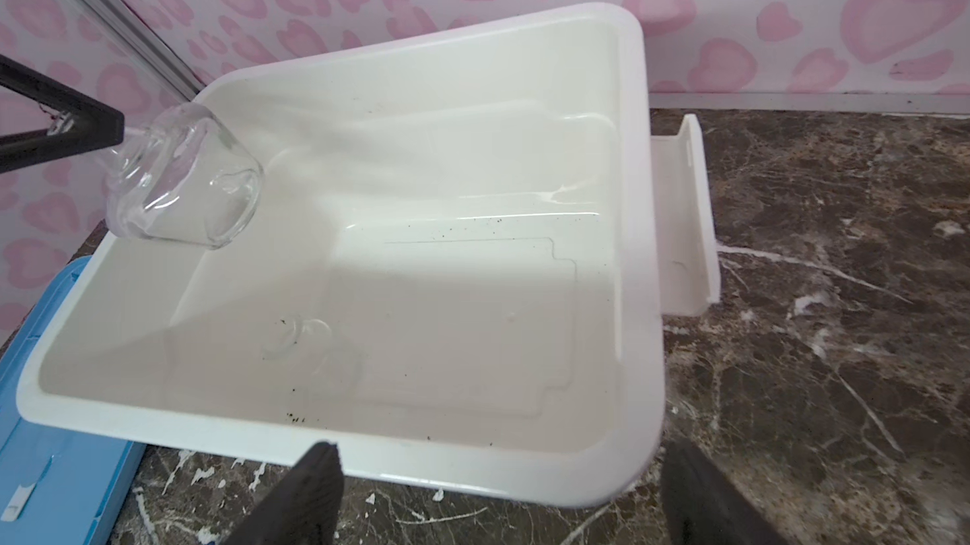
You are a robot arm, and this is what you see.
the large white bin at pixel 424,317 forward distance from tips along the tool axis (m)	0.24
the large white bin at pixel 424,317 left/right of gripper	left
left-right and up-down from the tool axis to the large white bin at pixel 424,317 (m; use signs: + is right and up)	(-0.06, -0.16)
